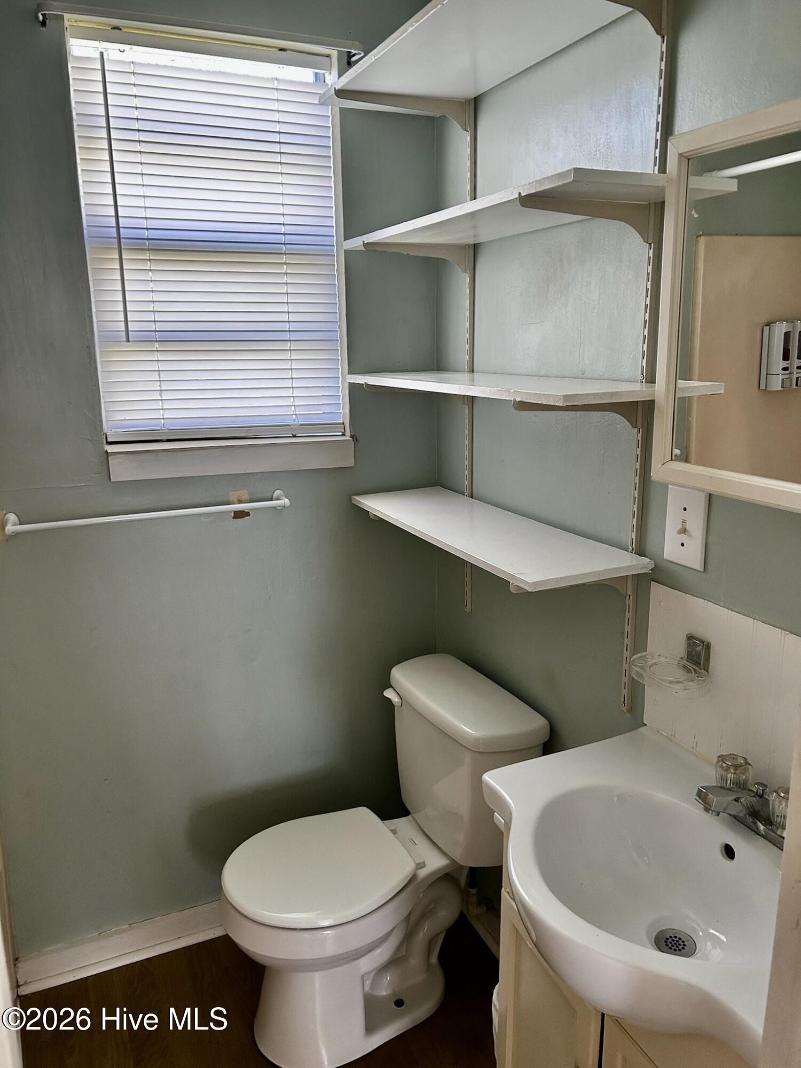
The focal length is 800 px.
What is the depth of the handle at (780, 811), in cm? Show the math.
Edge pixels: (781, 786), (778, 834)
Actual size ≈ 6.8 cm
Size in the image = √((781 - 778)² + (834 - 786)²) = 48 px
Distance = focal length · actual size / size in the image = 800 · 6.8 / 48 = 113.3 cm
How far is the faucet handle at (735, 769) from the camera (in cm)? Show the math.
Edge pixels: (715, 771), (752, 771)
Actual size ≈ 5.7 cm
Size in the image = 752 - 715 = 37 px
Distance = focal length · actual size / size in the image = 800 · 5.7 / 37 = 123.2 cm
